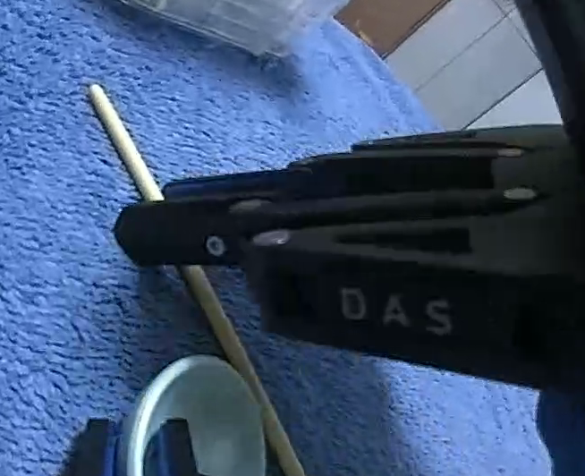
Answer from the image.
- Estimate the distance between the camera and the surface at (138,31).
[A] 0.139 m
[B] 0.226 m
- B
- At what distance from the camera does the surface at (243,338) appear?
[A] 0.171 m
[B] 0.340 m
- A
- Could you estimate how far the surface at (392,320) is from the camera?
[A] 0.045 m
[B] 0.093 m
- B
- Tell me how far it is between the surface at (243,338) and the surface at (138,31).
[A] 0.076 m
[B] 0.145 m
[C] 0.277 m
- B
